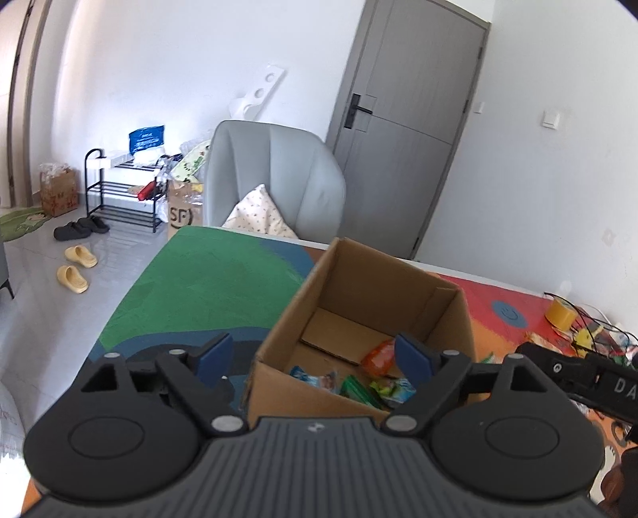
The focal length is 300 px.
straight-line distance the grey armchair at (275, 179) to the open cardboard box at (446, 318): 72.6 centimetres
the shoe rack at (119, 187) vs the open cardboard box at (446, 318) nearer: the open cardboard box
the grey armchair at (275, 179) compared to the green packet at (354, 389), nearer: the green packet
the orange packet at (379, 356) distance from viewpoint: 28.4 centimetres
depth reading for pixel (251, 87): 155.1 centimetres
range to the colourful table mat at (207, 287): 36.1 centimetres
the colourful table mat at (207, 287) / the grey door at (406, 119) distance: 180.1 centimetres
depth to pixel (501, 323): 46.1 centimetres
